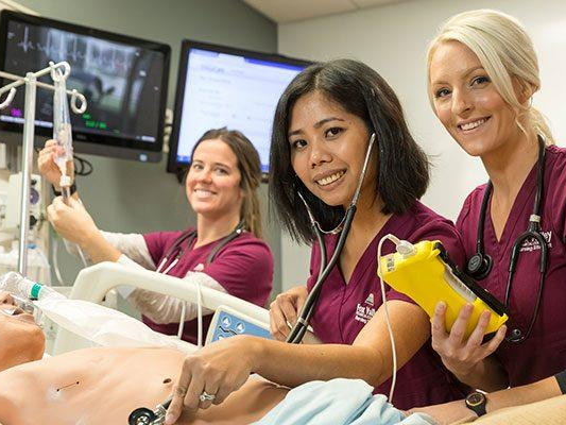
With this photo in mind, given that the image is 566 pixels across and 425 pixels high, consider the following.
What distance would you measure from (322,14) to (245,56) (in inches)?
47.7

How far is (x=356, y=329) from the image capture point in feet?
5.18

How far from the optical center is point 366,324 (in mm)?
1463

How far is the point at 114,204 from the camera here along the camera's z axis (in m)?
3.39

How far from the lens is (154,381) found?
1370 millimetres

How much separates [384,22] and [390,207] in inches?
115

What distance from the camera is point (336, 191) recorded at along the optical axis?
5.40 ft

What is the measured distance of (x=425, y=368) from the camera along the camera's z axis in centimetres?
158

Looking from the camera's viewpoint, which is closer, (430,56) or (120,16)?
(430,56)

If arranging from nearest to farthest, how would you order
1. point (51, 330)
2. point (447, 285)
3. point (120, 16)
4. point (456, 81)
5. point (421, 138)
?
point (447, 285) → point (456, 81) → point (51, 330) → point (120, 16) → point (421, 138)

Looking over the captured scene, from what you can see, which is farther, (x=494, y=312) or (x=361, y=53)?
(x=361, y=53)

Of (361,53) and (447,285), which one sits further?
(361,53)

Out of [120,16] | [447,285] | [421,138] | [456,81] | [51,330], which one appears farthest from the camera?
[421,138]

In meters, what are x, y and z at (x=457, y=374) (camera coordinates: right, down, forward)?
(0.34, 0.32, 1.48)

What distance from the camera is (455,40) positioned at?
60.7 inches

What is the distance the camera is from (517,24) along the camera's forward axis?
5.01 ft

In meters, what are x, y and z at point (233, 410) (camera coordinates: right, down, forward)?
(-0.08, 0.33, 1.28)

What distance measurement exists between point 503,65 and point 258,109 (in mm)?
2161

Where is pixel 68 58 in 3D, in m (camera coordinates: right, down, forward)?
(-0.81, -0.58, 2.85)

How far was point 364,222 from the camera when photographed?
168 centimetres

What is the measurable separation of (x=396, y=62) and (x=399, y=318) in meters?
3.07

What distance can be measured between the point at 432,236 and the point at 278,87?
2154mm

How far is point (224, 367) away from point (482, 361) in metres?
0.65
